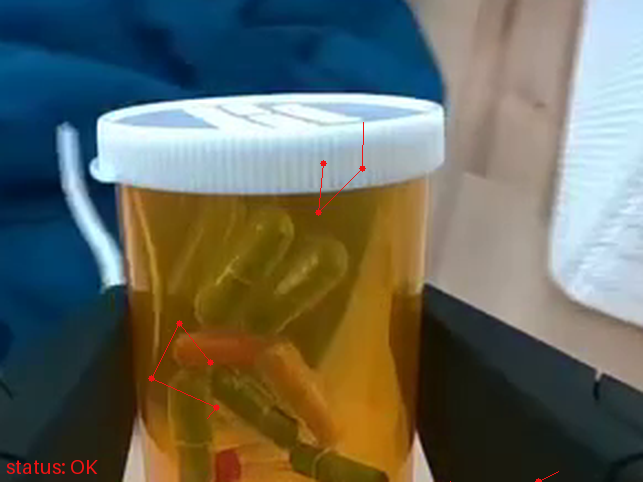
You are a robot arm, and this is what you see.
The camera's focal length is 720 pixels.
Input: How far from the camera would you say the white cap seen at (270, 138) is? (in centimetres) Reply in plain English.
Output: In this image, the depth of the white cap seen at (270, 138) is roughly 8.1 cm.
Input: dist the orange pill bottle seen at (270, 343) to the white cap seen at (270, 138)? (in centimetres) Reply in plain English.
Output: distance from the orange pill bottle seen at (270, 343) to the white cap seen at (270, 138) is roughly 2.6 cm
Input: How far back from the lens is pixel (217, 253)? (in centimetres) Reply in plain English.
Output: Measured from the camera, pixel (217, 253) is 8.5 cm away.
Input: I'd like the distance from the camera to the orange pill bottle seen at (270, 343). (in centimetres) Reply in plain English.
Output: From the viewpoint of this photo, the orange pill bottle seen at (270, 343) is 9.0 cm away.
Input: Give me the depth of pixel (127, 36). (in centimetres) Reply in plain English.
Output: Pixel (127, 36) lies at roughly 31.9 cm from the camera.
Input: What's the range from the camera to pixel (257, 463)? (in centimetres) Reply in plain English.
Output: In this image, the depth of pixel (257, 463) is roughly 9.5 cm.
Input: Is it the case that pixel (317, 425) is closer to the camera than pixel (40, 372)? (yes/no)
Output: No
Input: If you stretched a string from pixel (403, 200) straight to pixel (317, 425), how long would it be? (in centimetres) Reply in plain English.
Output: The estimated distance from pixel (317, 425) to pixel (403, 200) is 3.1 cm.
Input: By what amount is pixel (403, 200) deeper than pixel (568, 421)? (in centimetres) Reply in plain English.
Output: From the viewpoint, pixel (403, 200) is farther than pixel (568, 421) by approximately 2.2 cm.
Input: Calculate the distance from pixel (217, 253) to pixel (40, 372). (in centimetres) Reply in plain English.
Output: The real-world distance between pixel (217, 253) and pixel (40, 372) is approximately 2.5 cm.
